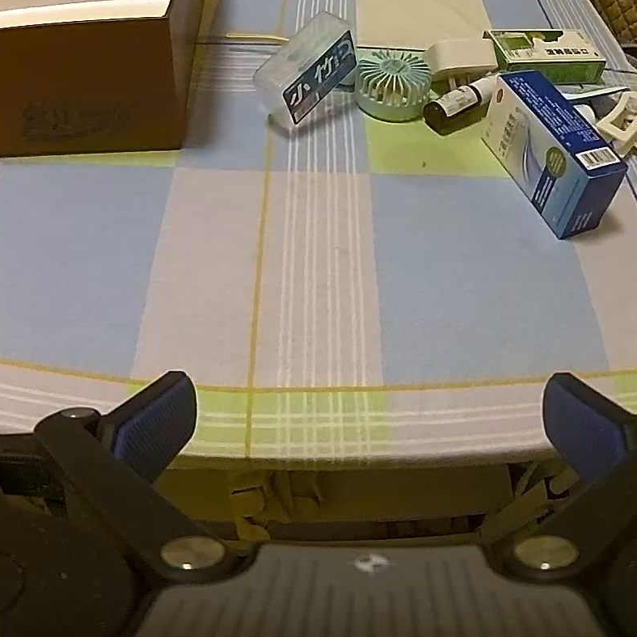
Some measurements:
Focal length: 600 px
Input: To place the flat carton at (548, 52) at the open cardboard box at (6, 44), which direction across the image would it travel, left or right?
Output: left
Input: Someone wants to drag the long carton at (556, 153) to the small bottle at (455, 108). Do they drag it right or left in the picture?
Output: left
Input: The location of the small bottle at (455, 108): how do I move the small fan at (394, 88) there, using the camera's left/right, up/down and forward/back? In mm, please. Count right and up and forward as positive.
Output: 49, -17, -2
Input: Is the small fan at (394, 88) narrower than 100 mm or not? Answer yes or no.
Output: Yes
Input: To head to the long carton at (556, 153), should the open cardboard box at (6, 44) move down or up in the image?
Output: down
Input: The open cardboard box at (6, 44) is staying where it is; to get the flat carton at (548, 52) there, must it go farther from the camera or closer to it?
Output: closer
